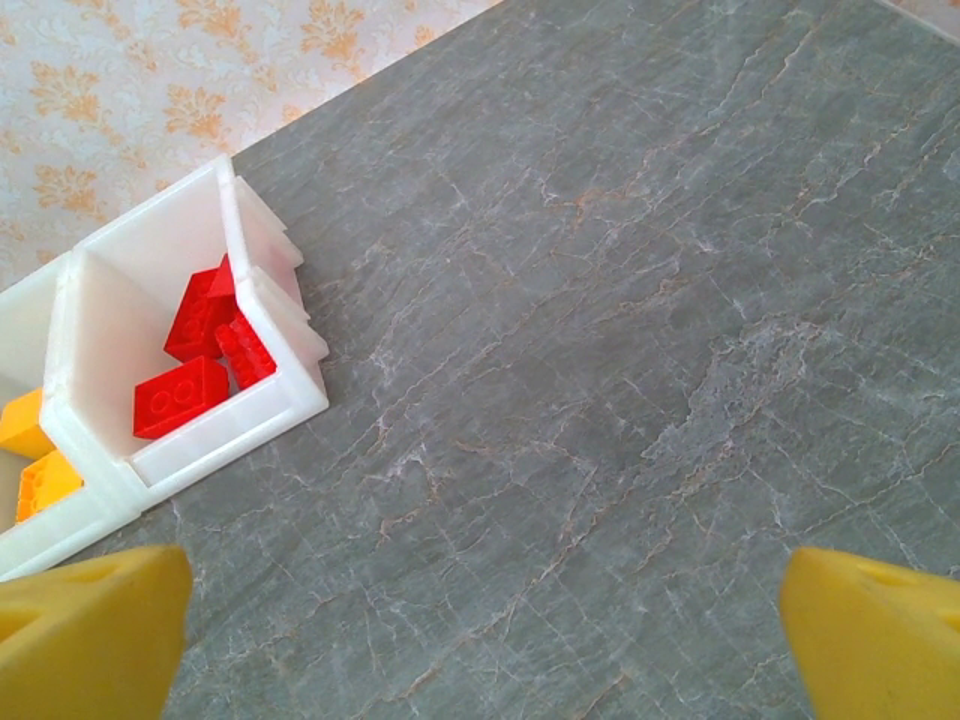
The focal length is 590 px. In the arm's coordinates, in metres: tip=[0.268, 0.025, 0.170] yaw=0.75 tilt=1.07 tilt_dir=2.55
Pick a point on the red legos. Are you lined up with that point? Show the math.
Red legos: pixel (195, 368)
Spot straight below the gripper: (650, 663)
Offset right in the picture ≈ -0.221 m
Offset up in the picture ≈ 0.150 m
Picture right, in the arm's axes = (cos(yaw), sin(yaw)) = (cos(0.75), sin(0.75)) = (0.732, 0.682)
Picture up, in the arm's axes = (-sin(yaw), cos(yaw)) = (-0.682, 0.732)
Move = offset right · picture right + offset up · picture up = -0.221 · (0.732, 0.682) + 0.150 · (-0.682, 0.732) = (-0.264, -0.041) m
Goal = tip + move = (0.268, 0.025) + (-0.264, -0.041) = (0.004, -0.016) m
Length of the move = √((-0.264)² + (-0.041)²) = 0.267 m
Lined up (within 0.02 m)? 0.267 ≥ 0.02, so no
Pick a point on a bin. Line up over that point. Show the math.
Bin: pixel (285, 393)
Spot straight below the gripper: (650, 663)
Offset right in the picture ≈ -0.159 m
Offset up in the picture ≈ 0.125 m
Picture right, in the arm's axes = (cos(yaw), sin(yaw)) = (cos(0.75), sin(0.75)) = (0.732, 0.682)
Picture up, in the arm's axes = (-sin(yaw), cos(yaw)) = (-0.682, 0.732)
Move = offset right · picture right + offset up · picture up = -0.159 · (0.732, 0.682) + 0.125 · (-0.682, 0.732) = (-0.202, -0.017) m
Goal = tip + move = (0.268, 0.025) + (-0.202, -0.017) = (0.066, 0.008) m
Length of the move = √((-0.202)² + (-0.017)²) = 0.203 m
Lined up to begin with (within 0.02 m)? 0.203 ≥ 0.02, so no
